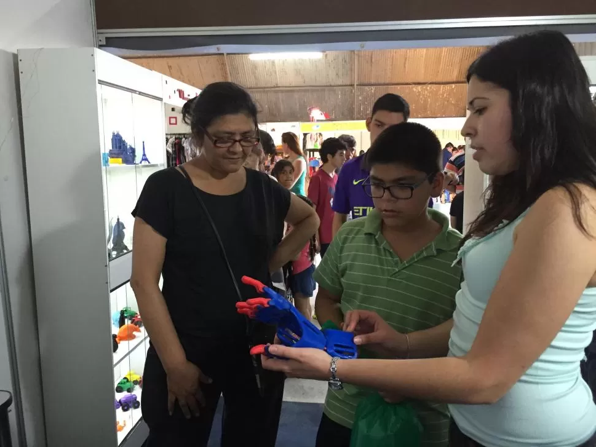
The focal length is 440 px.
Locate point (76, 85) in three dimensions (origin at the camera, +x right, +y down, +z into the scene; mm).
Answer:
(-896, -560, 1797)

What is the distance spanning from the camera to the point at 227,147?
1.27 meters

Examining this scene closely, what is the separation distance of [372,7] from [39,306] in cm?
206

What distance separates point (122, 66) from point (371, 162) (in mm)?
1350

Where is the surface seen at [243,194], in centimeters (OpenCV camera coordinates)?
(-16, -9, 134)

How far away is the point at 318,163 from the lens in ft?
24.6

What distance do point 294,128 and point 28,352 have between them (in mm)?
6315

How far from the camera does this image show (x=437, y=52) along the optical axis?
667 centimetres

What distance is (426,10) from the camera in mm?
2170

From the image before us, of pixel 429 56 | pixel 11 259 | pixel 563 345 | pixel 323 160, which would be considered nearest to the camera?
pixel 563 345

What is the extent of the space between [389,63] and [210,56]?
2.71 meters

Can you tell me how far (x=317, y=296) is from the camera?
1.35 meters

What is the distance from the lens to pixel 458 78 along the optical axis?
7.12m

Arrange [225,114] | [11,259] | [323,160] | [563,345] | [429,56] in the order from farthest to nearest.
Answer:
[429,56]
[323,160]
[11,259]
[225,114]
[563,345]

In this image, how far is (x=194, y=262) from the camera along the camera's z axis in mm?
1266

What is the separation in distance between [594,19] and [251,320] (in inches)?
84.9

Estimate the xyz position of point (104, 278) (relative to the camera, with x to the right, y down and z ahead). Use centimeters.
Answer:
(-83, 24, 191)

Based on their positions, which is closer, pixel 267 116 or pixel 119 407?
pixel 119 407

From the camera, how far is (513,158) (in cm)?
75

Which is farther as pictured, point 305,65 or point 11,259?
point 305,65

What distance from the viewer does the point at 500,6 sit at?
2139 mm

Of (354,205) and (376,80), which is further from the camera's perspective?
(376,80)

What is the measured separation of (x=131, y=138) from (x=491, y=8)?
1.93m
